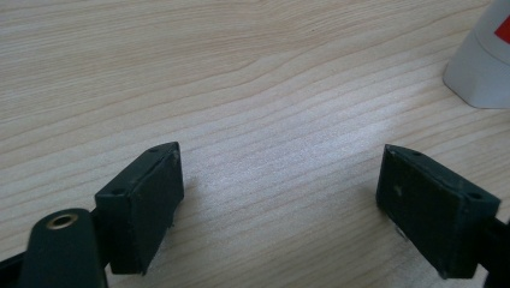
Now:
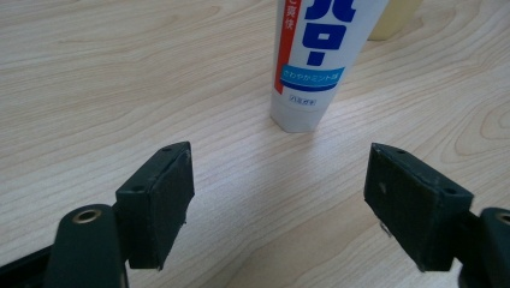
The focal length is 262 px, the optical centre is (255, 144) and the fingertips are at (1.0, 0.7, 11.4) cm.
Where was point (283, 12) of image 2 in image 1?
out of view
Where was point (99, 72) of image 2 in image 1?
[211, 12]
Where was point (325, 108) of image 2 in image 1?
out of view
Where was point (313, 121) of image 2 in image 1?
out of view
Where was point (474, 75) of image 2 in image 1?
out of view
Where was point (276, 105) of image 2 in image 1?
[466, 65]
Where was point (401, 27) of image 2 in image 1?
out of view
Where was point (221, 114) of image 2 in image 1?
[376, 75]
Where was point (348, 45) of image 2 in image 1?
out of view
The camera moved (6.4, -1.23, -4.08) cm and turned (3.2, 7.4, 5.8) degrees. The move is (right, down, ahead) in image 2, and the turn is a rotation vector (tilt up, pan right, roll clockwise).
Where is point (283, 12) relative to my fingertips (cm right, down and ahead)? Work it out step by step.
Same point in image 1: out of view, so can't triangulate
Depth by eye ~ 11.9 cm
Right of the camera = (x - centre x) * depth / focal length = (283 - 255) * 11.9 / 262 = 1.3 cm
Down from the camera = (y - centre y) * depth / focal length = (12 - 144) * 11.9 / 262 = -6.0 cm
From the fingertips = (right, down, depth) - fingertips = (1.3, -6.0, 11.9) - (1.0, 0.7, 11.4) = (0.3, -6.7, 0.5) cm
Between the fingers? no
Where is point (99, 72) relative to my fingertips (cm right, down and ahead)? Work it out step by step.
Same point in image 1: (211, 12)
Lens distortion: small
With the camera's turn undone = (211, 12) rotated by (-3.2, -7.4, -5.8) degrees = (164, 33)
Disparity in x = 164 - 99 = 65 px
Pixels from centre = 164 - 255 = -91 px
Depth = (focal length * move right - pixels from centre * move ahead) / disparity = (262 * 6.4 - (-91) * (-4.08)) / 65 = (1676.8 - 371.28) / 65 = 1305.52 / 65 = 20.1 cm
Right of the camera ~ -12.1 cm
Down from the camera ~ -5.6 cm
From the fingertips = (right, down, depth) - fingertips = (-12.1, -5.6, 20.1) - (1.0, 0.7, 11.4) = (-13.1, -6.3, 8.7) cm
Between the fingers? no
